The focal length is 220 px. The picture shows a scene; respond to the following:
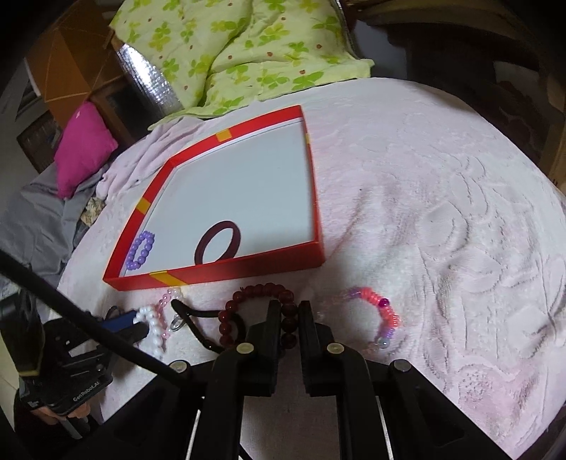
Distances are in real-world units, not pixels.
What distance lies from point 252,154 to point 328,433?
309 mm

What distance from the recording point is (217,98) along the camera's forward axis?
0.619 meters

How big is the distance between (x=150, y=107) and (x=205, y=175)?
3.200 feet

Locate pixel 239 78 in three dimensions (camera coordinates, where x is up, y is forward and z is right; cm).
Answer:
(60.6, 57.8, -16.7)

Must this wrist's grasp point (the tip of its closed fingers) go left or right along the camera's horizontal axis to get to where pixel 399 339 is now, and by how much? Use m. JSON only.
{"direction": "right", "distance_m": 0.066}

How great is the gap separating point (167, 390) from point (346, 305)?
0.368ft

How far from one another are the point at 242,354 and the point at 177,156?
393 millimetres

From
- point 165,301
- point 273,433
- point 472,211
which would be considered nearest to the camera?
point 273,433

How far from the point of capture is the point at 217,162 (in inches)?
11.81

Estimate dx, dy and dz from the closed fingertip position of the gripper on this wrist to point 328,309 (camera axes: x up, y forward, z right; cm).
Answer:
(-0.2, 0.6, 2.6)

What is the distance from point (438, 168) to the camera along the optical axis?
173mm

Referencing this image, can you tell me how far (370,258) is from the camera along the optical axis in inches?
5.75

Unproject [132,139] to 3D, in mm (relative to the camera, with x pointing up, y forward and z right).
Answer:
(530, 747, -741)

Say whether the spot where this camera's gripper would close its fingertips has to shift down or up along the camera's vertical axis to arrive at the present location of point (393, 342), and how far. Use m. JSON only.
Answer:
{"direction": "down", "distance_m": 0.019}

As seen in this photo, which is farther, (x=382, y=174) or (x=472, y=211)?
(x=382, y=174)

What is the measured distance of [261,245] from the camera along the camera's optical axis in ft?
0.591

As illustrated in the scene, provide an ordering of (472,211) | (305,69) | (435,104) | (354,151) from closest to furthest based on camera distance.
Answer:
(472,211) → (354,151) → (435,104) → (305,69)

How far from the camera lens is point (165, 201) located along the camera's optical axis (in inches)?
11.61

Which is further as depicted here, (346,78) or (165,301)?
(346,78)

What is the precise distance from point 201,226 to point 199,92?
804 mm

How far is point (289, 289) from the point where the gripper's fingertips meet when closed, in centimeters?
2.4

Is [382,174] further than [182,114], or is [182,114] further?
[182,114]

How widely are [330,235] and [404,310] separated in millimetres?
82

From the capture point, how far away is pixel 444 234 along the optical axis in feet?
0.446

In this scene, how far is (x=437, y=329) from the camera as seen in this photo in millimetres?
103

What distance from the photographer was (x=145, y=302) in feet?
0.641

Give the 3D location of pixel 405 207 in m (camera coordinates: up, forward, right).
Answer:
(0.036, 0.163, 0.101)
